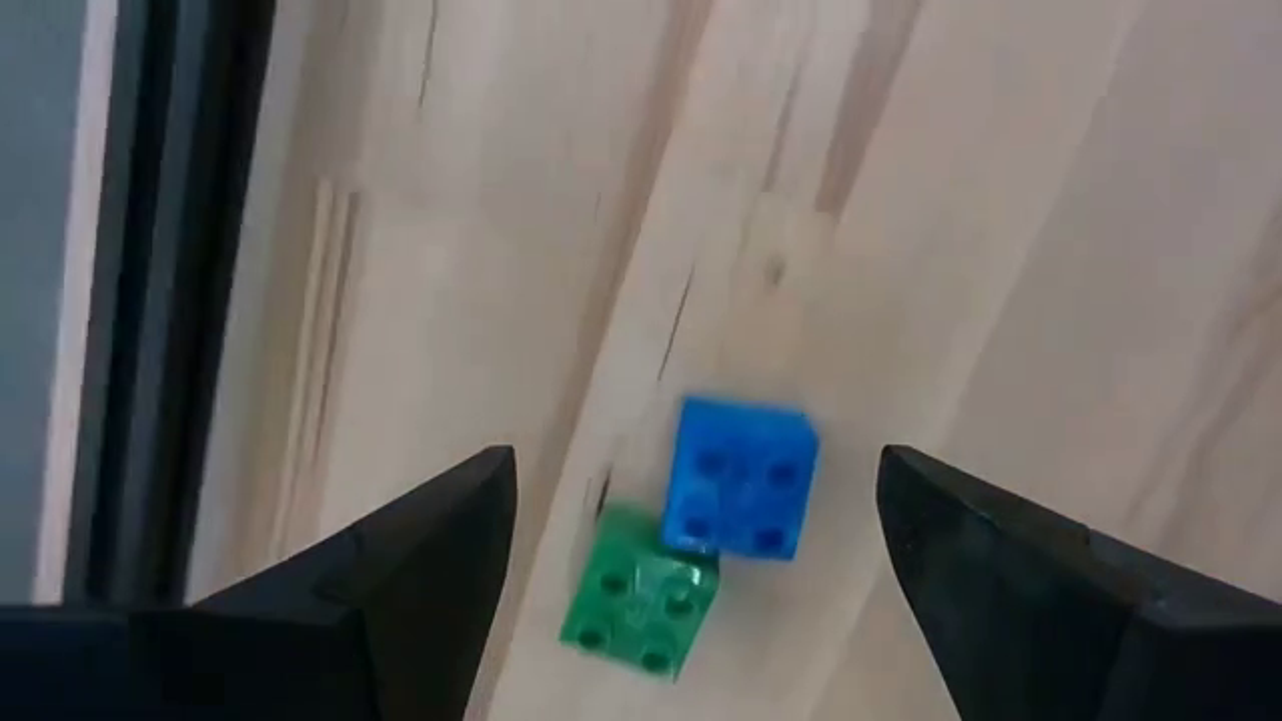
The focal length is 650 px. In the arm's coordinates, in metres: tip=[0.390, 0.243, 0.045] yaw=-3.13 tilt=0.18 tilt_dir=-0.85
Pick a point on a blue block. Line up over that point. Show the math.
Blue block: at (746, 453)
Spot straight below the gripper: (710, 417)
Offset right in the picture ~ 0.008 m
Offset up in the picture ~ -0.007 m
Picture right, in the arm's axes = (cos(yaw), sin(yaw)) = (cos(-3.13), sin(-3.13)) = (-1.000, -0.012)
Picture up, in the arm's axes = (-sin(yaw), cos(yaw)) = (0.012, -1.000)
Move = offset right * picture right + offset up * picture up = 0.008 * (-1.000, -0.012) + (-0.007) * (0.012, -1.000) = (-0.008, 0.007) m
Goal = tip + move = (0.390, 0.243) + (-0.008, 0.007) = (0.382, 0.250) m
Length of the move = sqrt((-0.008)**2 + 0.007**2) = 0.011 m
Lined up already (within 0.02 m)? 0.011 < 0.02, so yes
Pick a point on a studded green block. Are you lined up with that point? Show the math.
Studded green block: at (648, 587)
Spot straight below the gripper: (710, 417)
Offset right in the picture ~ -0.013 m
Offset up in the picture ~ -0.041 m
Picture right, in the arm's axes = (cos(yaw), sin(yaw)) = (cos(-3.13), sin(-3.13)) = (-1.000, -0.012)
Picture up, in the arm's axes = (-sin(yaw), cos(yaw)) = (0.012, -1.000)
Move = offset right * picture right + offset up * picture up = -0.013 * (-1.000, -0.012) + (-0.041) * (0.012, -1.000) = (0.013, 0.041) m
Goal = tip + move = (0.390, 0.243) + (0.013, 0.041) = (0.403, 0.284) m
Length of the move = sqrt(0.013**2 + 0.041**2) = 0.043 m
Lined up (within 0.02 m)? 0.043 >= 0.02, so no
